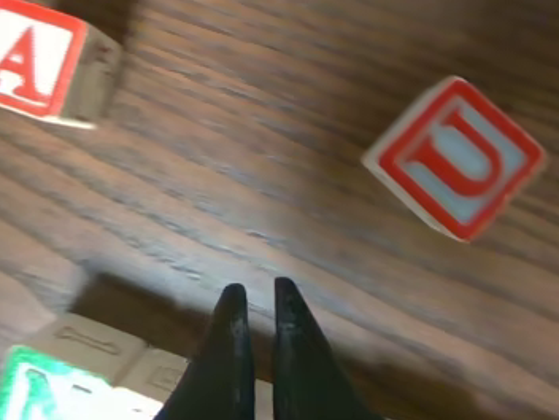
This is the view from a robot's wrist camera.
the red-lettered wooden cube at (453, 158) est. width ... 3 cm
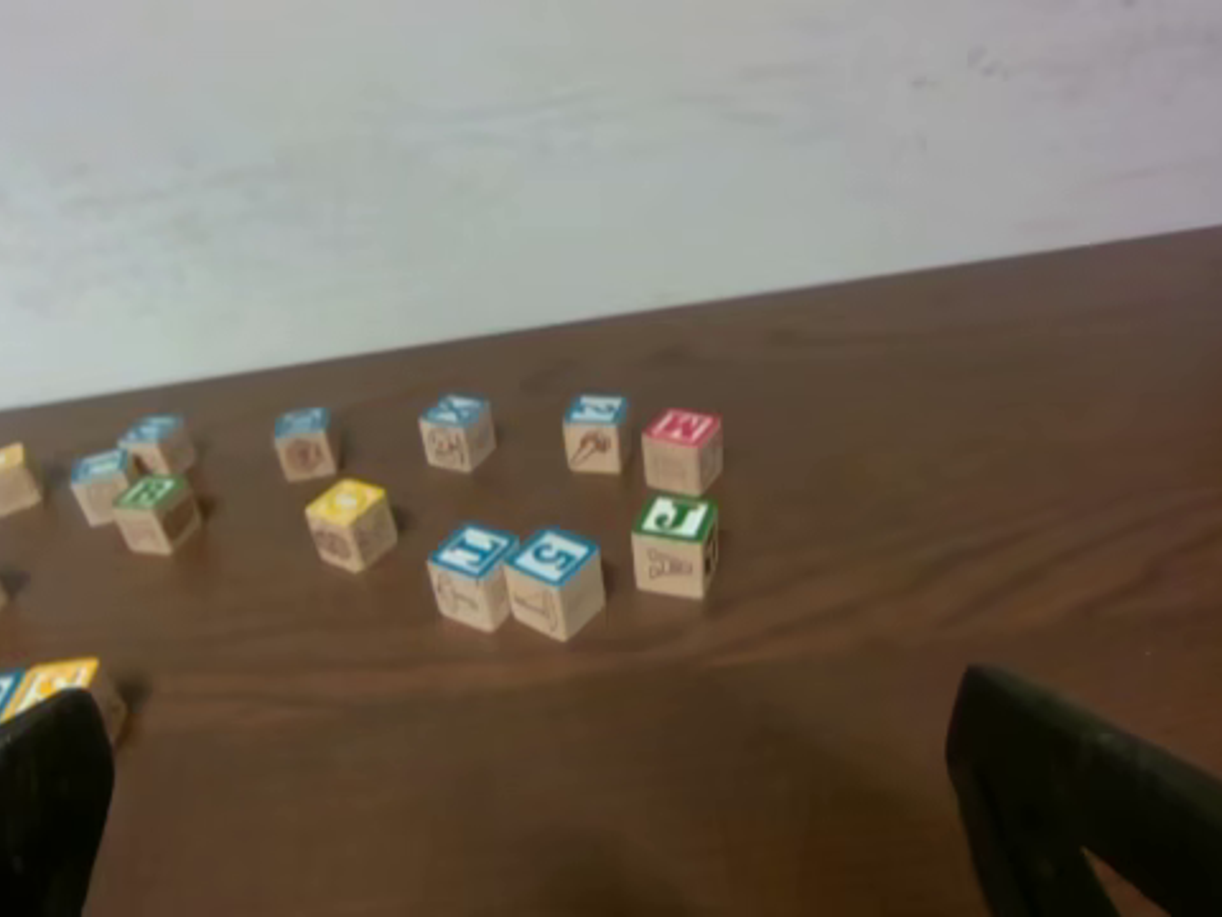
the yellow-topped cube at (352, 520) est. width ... 4 cm
